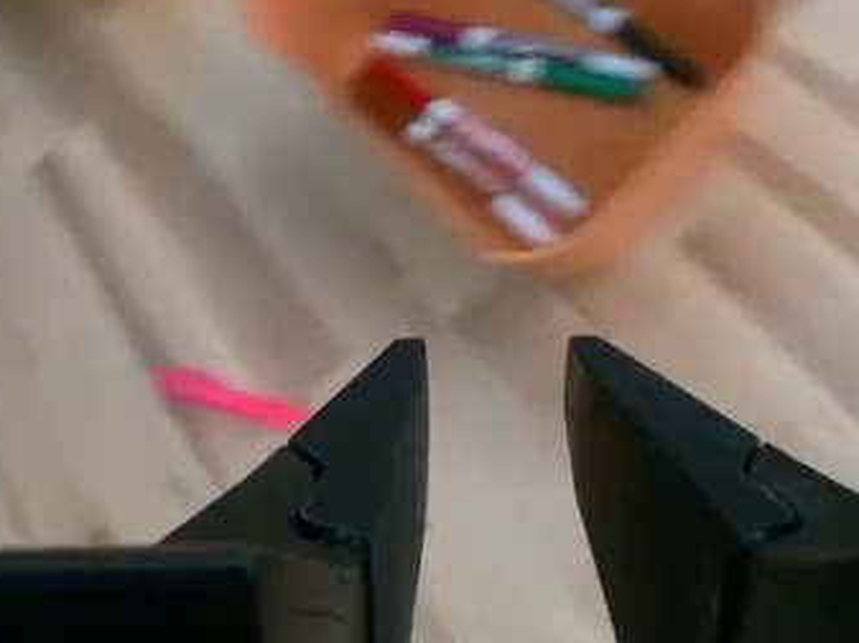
Input: Tell me the gap between the fingertips and the pink marker at (187, 384).
Output: 319 millimetres.
